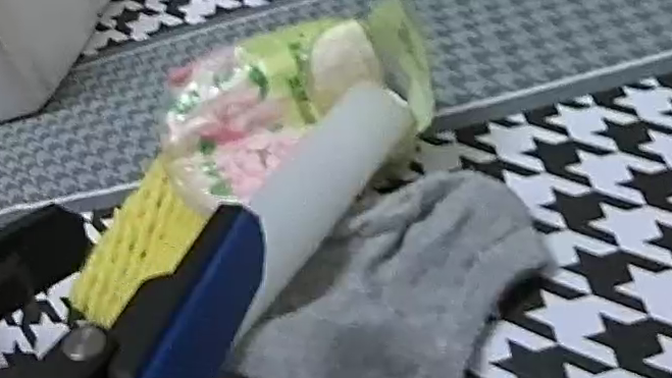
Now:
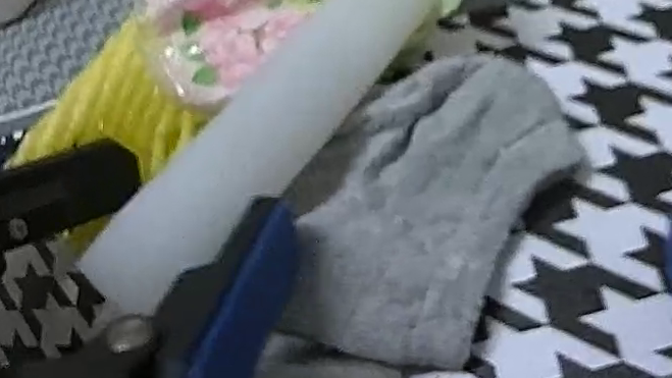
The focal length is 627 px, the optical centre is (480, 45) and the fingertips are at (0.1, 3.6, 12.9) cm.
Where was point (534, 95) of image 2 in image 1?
[509, 206]
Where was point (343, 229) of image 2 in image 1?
[346, 315]
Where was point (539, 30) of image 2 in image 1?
[515, 145]
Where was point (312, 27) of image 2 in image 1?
[308, 146]
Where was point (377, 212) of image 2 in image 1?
[375, 302]
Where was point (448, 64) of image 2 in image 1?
[435, 178]
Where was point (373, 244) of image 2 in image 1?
[373, 328]
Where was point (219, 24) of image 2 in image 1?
[231, 147]
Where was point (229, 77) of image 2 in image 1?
[240, 189]
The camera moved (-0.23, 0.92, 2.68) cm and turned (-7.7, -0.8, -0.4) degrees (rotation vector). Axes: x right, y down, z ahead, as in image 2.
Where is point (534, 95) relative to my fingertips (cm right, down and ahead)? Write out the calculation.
Same point in image 1: (509, 206)
Lens distortion: too large to triangulate
Estimated depth ≈ 13.9 cm
Right of the camera = (x - centre x) × depth / focal length = (534 - 480) × 13.9 / 627 = 1.2 cm
Down from the camera = (y - centre y) × depth / focal length = (95 - 45) × 13.9 / 627 = 1.1 cm
Offset = (right, down, depth) - fingertips = (1.2, 1.1, 13.9) - (0.1, 3.6, 12.9) = (1.1, -2.5, 1.0) cm
Would closing now pinch that exact spot? no
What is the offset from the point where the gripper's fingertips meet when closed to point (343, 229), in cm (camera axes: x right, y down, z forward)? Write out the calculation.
Same point in image 1: (346, 315)
Lens distortion: too large to triangulate
Estimated depth ≈ 12.1 cm
Right of the camera ≈ -2.8 cm
Down from the camera ≈ 3.7 cm
Offset = (right, down, depth) - fingertips = (-2.8, 3.7, 12.1) - (0.1, 3.6, 12.9) = (-2.9, 0.1, -0.8) cm
Would closing now pinch that exact spot? maybe
